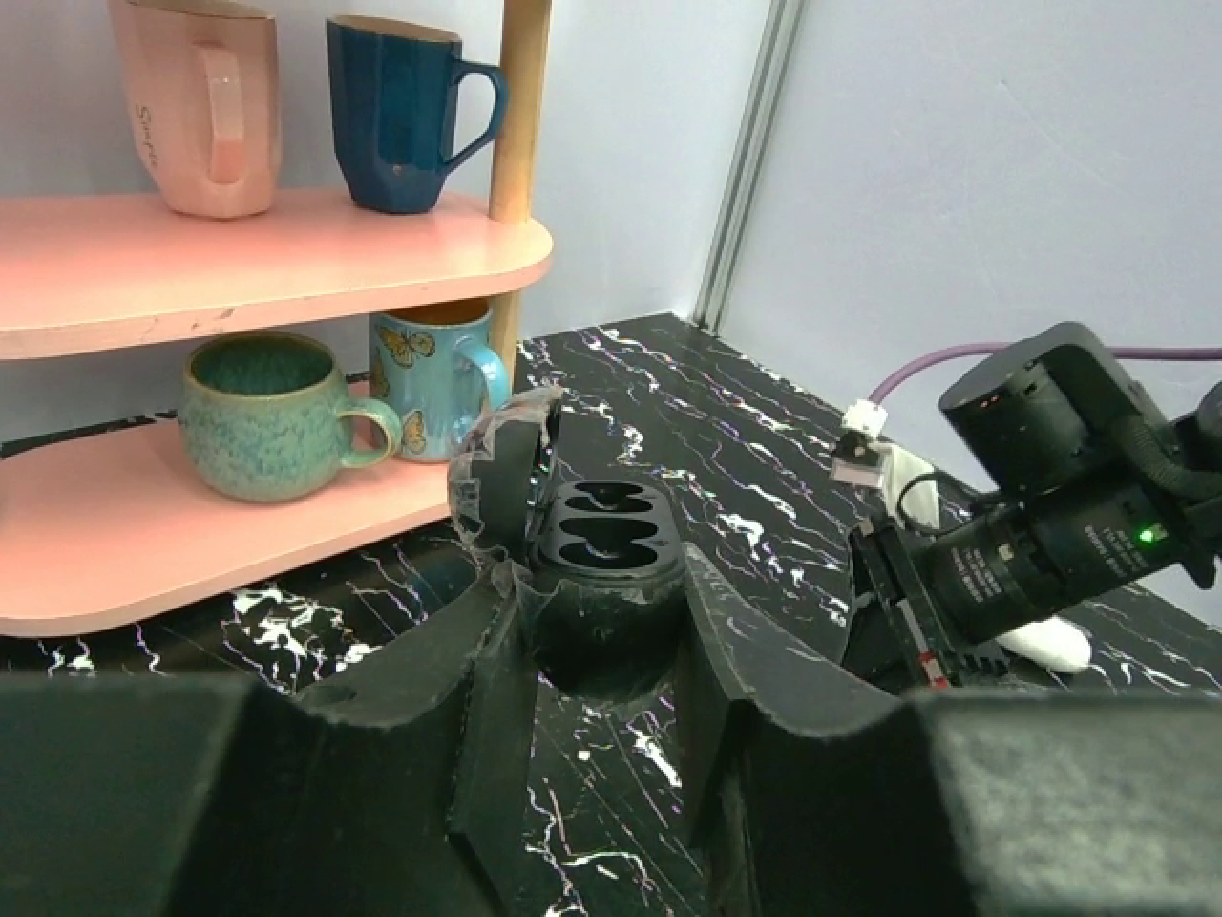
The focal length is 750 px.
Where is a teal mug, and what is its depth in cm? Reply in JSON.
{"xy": [270, 409], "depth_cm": 44.6}
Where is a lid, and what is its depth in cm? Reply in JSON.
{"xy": [503, 469], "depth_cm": 10.7}
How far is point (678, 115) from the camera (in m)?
0.808
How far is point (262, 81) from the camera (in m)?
0.411
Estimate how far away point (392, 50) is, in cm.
44.1
